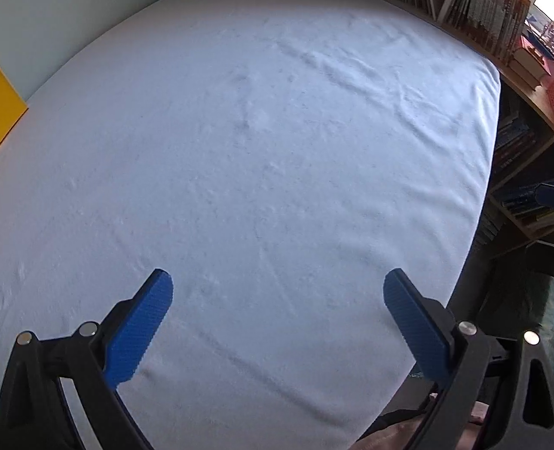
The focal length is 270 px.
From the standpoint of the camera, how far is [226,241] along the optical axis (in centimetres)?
21.6

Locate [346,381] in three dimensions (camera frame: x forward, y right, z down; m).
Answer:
(0.181, 0.055, 0.127)

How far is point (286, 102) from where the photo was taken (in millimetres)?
265

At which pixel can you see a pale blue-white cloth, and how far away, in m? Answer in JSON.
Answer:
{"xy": [260, 158], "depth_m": 0.241}

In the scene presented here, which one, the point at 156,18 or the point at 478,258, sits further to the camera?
the point at 478,258

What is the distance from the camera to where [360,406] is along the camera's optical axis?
17.3 centimetres

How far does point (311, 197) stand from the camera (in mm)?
230

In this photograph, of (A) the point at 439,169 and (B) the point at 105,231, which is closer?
(B) the point at 105,231

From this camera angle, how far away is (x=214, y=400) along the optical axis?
0.570ft

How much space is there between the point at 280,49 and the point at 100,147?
0.261m

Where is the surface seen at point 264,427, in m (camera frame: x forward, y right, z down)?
(0.167, -0.010, 0.164)

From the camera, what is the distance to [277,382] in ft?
0.593

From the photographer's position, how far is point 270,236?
21.8cm

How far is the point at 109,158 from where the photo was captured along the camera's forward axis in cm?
24.0

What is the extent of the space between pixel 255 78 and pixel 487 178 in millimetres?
309

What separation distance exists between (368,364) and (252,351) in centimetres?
9.3

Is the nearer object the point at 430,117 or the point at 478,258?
the point at 430,117

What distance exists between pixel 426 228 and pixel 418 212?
1.8 centimetres
